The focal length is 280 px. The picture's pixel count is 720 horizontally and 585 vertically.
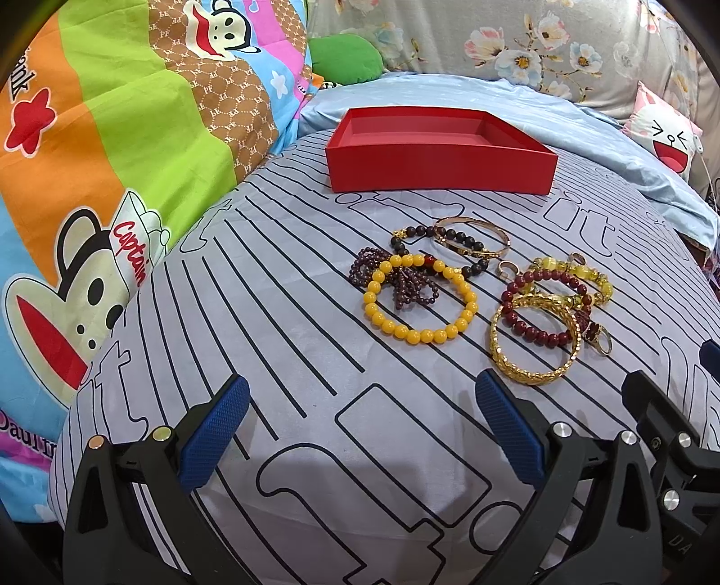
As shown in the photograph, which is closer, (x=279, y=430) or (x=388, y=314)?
(x=279, y=430)

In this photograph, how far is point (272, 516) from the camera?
8.6cm

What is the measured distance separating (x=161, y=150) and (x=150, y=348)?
0.783 ft

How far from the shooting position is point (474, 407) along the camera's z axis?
114 millimetres

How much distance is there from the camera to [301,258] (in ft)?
0.650

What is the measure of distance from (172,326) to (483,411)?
197mm

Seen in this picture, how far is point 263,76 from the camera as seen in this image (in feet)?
1.122

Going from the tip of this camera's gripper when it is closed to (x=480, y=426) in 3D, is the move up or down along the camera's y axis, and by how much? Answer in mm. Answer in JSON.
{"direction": "down", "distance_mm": 26}

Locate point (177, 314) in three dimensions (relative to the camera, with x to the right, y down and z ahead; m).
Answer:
(-0.134, 0.016, 0.172)

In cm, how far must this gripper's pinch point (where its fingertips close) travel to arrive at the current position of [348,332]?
2.5

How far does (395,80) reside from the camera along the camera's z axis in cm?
81.0

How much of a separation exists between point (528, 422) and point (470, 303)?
0.090m

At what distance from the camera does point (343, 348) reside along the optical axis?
5.72 inches

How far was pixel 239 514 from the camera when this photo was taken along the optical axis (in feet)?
0.278

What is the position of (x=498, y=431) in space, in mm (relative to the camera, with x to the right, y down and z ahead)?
(51, 51, 83)

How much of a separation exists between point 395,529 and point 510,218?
0.240m

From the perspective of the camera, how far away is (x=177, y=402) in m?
0.125

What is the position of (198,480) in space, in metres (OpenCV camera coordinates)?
(-0.049, 0.057, 0.059)

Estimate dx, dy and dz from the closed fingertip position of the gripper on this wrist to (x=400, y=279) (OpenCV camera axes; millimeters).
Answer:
(24, -42, 32)

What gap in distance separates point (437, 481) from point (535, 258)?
0.165m

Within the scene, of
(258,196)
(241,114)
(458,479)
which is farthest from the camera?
(241,114)

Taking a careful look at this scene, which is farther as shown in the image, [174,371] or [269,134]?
[269,134]

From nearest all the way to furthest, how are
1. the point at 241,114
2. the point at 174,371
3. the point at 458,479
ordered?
the point at 458,479 < the point at 174,371 < the point at 241,114

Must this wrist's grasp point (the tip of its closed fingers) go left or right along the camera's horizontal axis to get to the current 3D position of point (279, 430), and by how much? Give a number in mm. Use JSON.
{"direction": "left", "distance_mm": 38}

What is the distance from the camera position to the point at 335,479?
99mm

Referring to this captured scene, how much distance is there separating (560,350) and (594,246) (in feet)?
0.432

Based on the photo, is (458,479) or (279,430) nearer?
(458,479)
